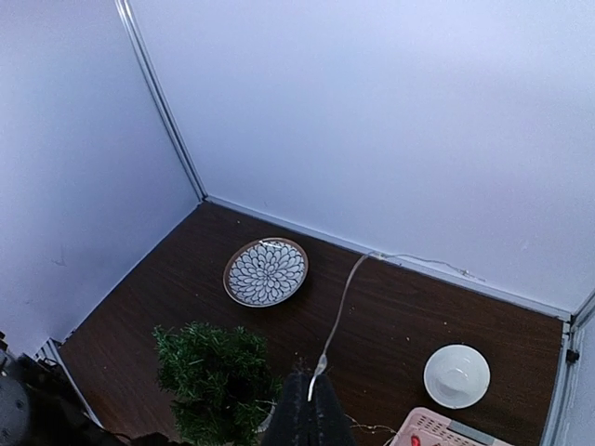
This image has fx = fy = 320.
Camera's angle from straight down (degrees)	48
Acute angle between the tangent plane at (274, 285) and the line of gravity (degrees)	88
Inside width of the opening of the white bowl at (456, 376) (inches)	4
